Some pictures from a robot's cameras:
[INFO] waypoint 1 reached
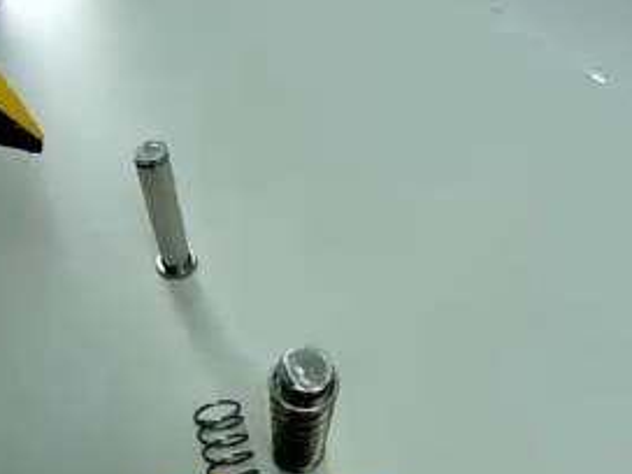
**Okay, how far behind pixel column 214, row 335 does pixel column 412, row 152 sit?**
Approximately 8 cm.

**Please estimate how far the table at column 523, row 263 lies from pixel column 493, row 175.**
It comes to 6 cm.

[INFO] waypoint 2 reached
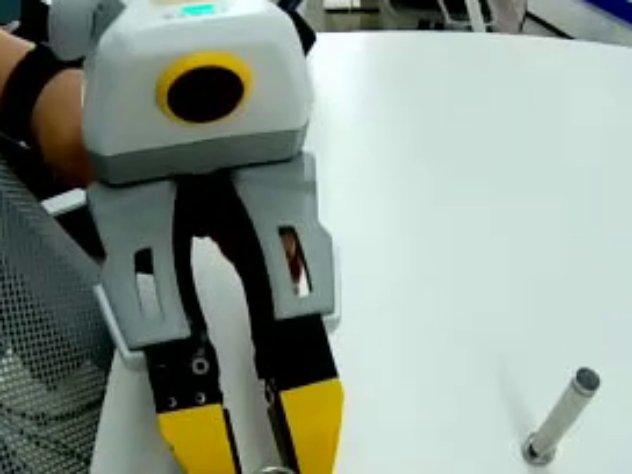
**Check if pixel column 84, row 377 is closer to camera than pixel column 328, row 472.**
nope

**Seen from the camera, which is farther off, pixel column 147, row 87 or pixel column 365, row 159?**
Pixel column 365, row 159 sits farther back.

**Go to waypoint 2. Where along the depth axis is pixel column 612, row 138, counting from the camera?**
That's 43 cm.

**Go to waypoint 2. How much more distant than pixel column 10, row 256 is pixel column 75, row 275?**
My estimate is 4 cm.

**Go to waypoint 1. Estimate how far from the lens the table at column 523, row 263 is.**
The depth is 20 cm.

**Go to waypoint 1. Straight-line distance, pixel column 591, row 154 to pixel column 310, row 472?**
The distance is about 25 cm.

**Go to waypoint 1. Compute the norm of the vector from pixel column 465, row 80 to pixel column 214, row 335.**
approx 25 cm

